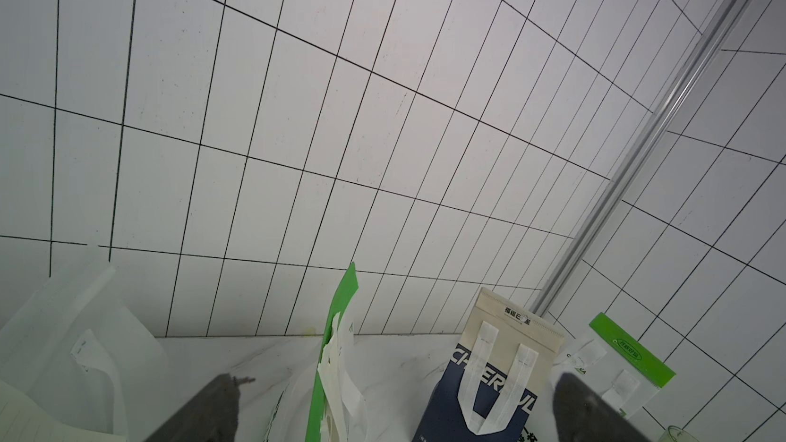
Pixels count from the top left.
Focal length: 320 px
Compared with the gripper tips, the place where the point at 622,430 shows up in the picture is lower.
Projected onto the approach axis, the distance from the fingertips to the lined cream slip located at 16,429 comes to 0.047 meters.
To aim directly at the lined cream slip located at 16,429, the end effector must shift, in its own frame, down.
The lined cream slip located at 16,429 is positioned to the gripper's left.
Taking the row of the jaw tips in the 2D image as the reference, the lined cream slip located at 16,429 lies below it.
